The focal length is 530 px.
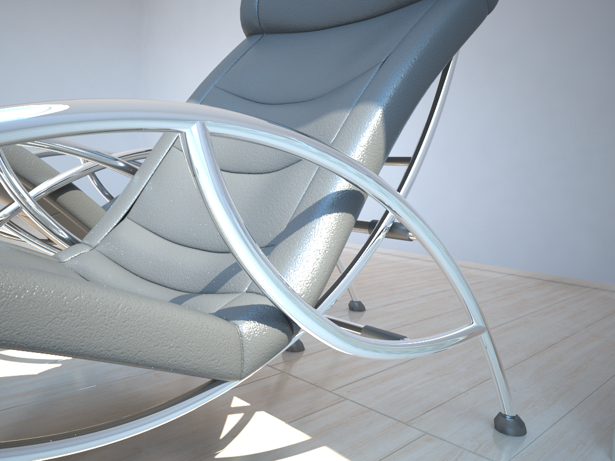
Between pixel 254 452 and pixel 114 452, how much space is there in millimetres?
295

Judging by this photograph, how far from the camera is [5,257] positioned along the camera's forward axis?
37.5 inches

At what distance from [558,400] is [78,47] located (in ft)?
20.5

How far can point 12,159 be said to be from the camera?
1357 mm

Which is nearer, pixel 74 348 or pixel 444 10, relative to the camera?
pixel 74 348

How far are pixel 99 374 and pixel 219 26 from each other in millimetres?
4746

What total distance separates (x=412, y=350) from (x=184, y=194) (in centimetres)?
58

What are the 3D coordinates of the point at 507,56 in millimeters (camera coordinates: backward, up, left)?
(-3420, 1120, -1282)

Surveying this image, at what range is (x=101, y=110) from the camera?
1.61 feet

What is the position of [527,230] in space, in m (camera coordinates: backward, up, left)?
(-3.38, 0.00, -1.40)

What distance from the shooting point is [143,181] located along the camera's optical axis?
1.24m

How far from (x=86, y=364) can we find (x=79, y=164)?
5.18 meters

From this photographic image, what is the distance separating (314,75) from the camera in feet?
3.84

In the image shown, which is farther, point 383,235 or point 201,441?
point 201,441

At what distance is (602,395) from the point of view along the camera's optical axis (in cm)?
153

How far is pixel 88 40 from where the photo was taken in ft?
20.2

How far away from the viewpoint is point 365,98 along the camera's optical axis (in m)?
0.92

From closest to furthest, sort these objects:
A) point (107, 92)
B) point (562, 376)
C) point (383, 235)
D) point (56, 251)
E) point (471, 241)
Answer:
point (383, 235) < point (56, 251) < point (562, 376) < point (471, 241) < point (107, 92)

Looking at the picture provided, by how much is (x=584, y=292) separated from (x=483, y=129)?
1231 millimetres

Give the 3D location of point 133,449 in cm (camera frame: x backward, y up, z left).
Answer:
(-113, -47, 37)

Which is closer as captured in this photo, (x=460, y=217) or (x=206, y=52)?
(x=460, y=217)

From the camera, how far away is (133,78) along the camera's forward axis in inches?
260

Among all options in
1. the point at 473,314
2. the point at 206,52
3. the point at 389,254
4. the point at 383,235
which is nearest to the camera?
the point at 383,235
